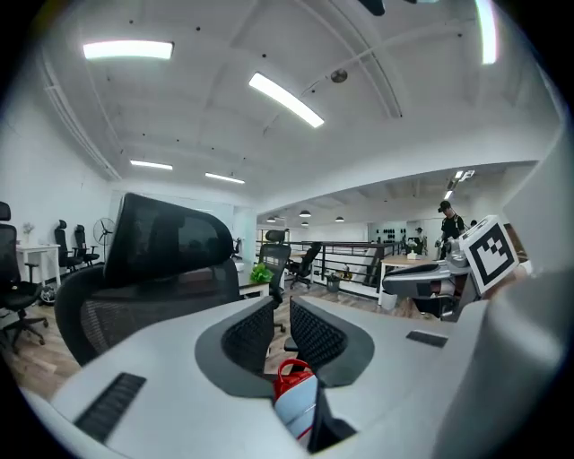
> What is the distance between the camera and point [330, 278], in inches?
roughly 105.8 inches
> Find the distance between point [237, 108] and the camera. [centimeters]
roughly 218.1 centimeters
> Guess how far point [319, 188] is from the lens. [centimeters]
roughly 325.9 centimeters
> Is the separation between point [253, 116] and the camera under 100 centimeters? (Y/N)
N
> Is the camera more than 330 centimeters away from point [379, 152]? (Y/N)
N
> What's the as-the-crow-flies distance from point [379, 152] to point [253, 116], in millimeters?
roughly 2776 millimeters
